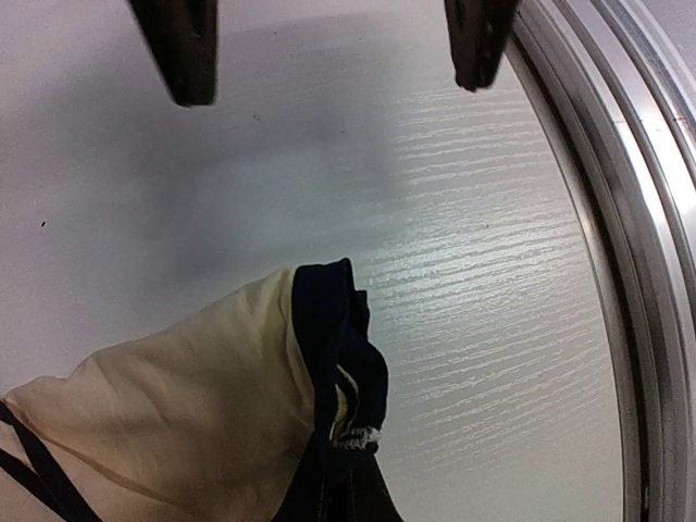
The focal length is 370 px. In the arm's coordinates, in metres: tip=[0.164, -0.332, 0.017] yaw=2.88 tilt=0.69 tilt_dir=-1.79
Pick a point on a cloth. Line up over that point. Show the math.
Cloth: pixel (240, 413)
Spot straight below the gripper: (338, 434)
Offset right in the image: about -0.029 m
Offset up in the image: about 0.007 m
Image right, in the arm's axes = (cos(yaw), sin(yaw)) = (cos(2.88), sin(2.88)) = (-0.966, 0.259)
Image up, in the arm's axes = (-sin(yaw), cos(yaw)) = (-0.259, -0.966)
Move = offset right * image right + offset up * image up = -0.029 * (-0.966, 0.259) + 0.007 * (-0.259, -0.966) = (0.026, -0.014) m
Goal = tip + move = (0.164, -0.332) + (0.026, -0.014) = (0.190, -0.346) m
Distance to move = sqrt(0.026^2 + (-0.014)^2) = 0.030 m
Lined up before moving (within 0.02 m)? 0.030 >= 0.02, so no
